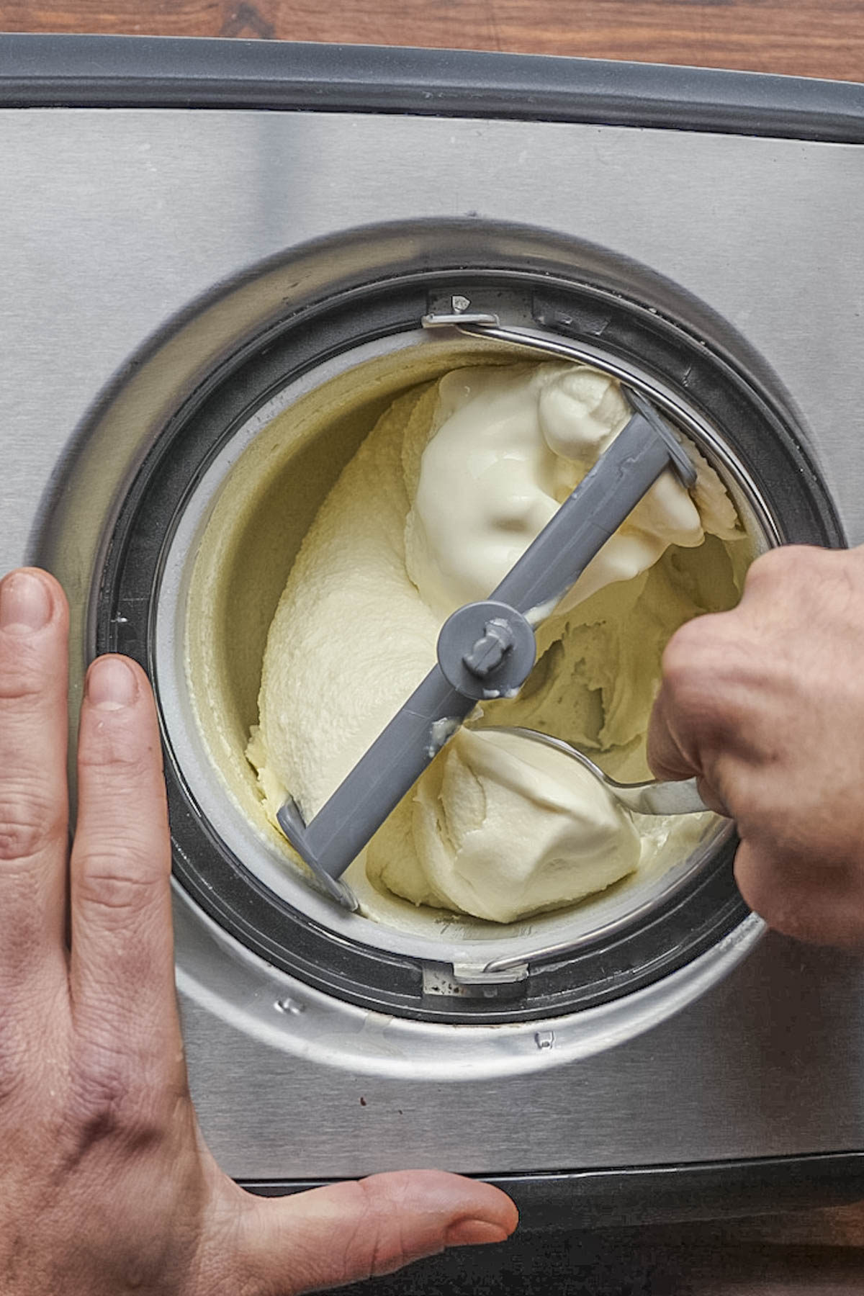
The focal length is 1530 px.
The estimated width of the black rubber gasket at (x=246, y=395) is 173 millimeters.
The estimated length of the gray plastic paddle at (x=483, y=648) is 131 millimeters.
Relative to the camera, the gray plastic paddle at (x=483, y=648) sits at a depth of 346 millimeters.
